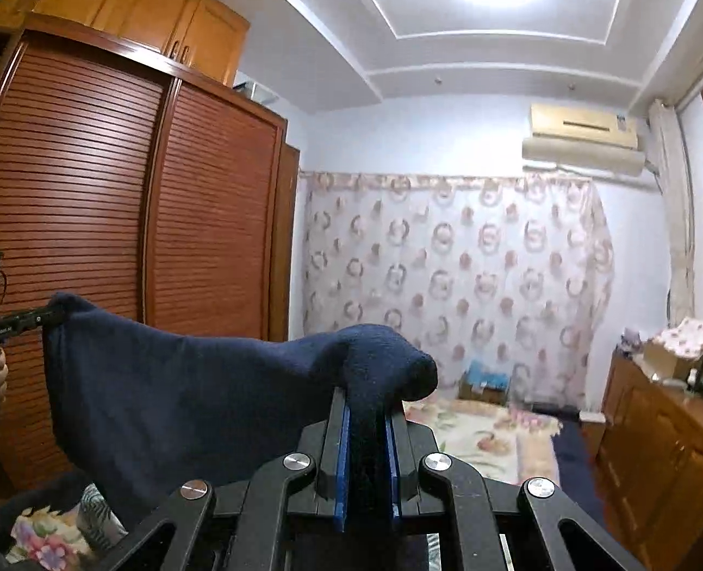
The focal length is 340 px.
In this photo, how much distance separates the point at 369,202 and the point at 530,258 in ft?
3.840

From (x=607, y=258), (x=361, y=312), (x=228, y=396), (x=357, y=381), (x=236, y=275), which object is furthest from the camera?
(x=361, y=312)

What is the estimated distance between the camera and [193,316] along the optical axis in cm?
106.3

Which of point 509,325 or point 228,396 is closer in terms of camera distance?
point 228,396

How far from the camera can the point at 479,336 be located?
2.053 meters

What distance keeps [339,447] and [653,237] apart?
8.087 ft

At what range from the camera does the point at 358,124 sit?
2402 millimetres

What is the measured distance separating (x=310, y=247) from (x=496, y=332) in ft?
4.800

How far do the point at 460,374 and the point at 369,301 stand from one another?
80.4 cm

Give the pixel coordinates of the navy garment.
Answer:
(193, 403)

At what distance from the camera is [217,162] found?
1102mm

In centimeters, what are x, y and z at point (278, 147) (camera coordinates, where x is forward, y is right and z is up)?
(139.8, -32.9, 62.1)

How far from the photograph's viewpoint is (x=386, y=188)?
2305 millimetres

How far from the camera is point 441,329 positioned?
215.6 cm

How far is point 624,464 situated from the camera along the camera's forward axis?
1189 millimetres

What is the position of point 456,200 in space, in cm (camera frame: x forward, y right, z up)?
(210.9, 68.7, 57.0)

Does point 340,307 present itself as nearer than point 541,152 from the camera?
No

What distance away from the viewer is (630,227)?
1597 millimetres
